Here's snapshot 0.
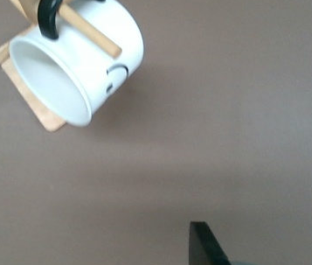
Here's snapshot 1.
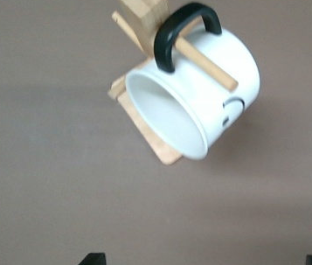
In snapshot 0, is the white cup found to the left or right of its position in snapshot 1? left
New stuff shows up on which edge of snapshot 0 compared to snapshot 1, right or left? right
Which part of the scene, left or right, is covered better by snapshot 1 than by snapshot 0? left
